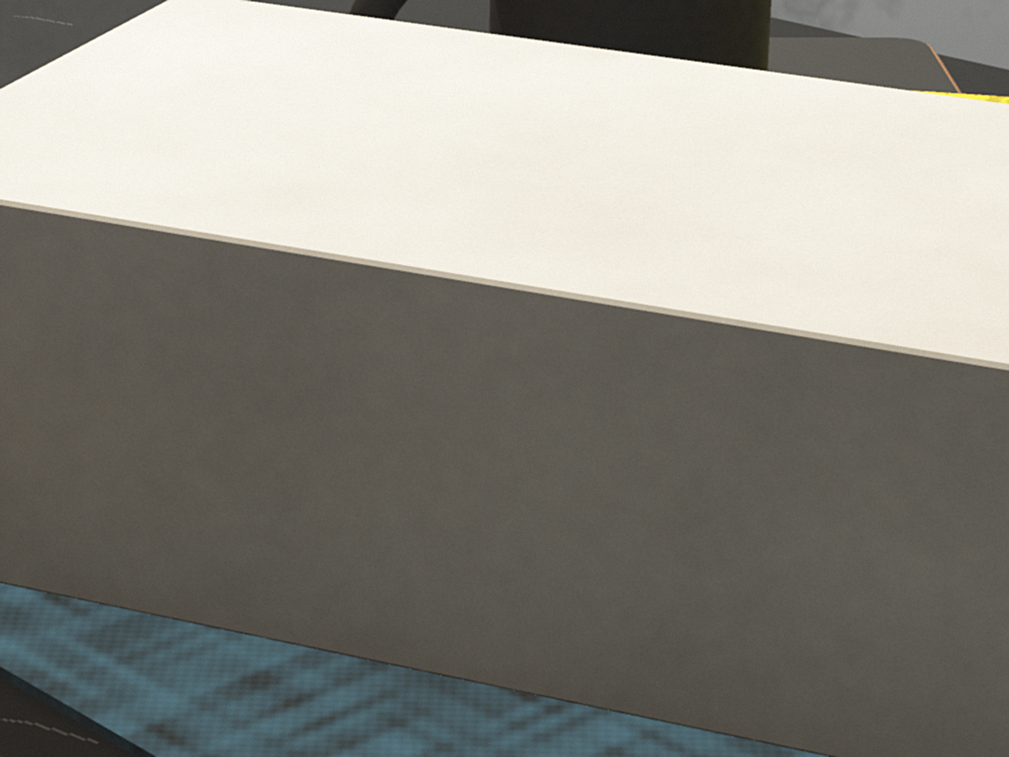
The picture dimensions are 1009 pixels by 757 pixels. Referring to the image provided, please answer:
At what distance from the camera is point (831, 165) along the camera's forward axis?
2.024 ft

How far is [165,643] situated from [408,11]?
428 millimetres

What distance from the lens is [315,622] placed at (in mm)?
595

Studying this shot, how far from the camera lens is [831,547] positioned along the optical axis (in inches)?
21.62

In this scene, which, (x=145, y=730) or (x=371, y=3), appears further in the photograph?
(x=371, y=3)

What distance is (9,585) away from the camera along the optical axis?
0.62 meters

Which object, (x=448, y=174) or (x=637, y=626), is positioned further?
(x=448, y=174)

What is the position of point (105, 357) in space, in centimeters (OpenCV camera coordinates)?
(-7.2, -0.4, 59.2)

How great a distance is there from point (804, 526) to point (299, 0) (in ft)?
1.60

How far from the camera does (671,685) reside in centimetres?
57.1

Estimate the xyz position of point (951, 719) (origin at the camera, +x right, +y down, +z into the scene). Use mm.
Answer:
(76, 58, 552)

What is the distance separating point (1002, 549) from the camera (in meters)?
0.54

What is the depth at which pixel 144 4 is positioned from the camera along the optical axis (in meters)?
1.00

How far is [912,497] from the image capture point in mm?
540

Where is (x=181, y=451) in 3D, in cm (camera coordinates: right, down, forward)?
(-5.9, 1.3, 59.3)

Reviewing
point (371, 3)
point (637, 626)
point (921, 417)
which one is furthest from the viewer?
point (371, 3)

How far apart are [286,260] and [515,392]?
0.154ft

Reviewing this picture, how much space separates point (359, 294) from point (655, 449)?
0.06m

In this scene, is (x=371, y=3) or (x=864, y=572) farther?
(x=371, y=3)

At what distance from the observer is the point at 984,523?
537 mm

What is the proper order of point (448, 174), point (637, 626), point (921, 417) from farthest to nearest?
point (448, 174)
point (637, 626)
point (921, 417)

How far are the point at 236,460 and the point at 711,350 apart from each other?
9.6cm

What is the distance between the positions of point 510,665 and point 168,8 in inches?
7.68
